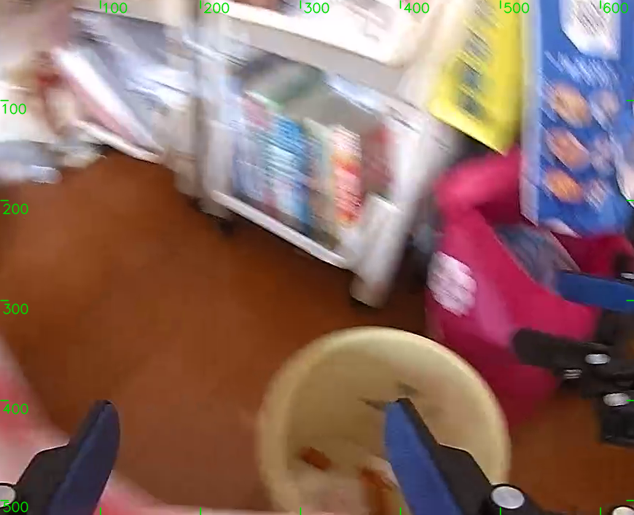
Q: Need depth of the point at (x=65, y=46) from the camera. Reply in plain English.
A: Depth: 67.6cm.
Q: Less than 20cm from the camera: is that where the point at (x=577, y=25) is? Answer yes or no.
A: no
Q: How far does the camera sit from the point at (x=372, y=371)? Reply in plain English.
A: The camera is 42.0cm from the point at (x=372, y=371).
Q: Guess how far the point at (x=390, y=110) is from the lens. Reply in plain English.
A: Approximately 71.9cm.
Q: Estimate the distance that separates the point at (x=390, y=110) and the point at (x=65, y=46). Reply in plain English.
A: It's about 60.0cm.
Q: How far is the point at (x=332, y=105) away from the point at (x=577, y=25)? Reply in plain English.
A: It's about 46.3cm.
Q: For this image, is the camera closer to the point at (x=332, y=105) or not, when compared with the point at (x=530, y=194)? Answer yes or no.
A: no
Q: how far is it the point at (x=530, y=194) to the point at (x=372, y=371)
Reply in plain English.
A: The distance is about 22.3cm.
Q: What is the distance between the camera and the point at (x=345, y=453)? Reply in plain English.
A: Roughly 49.1cm.
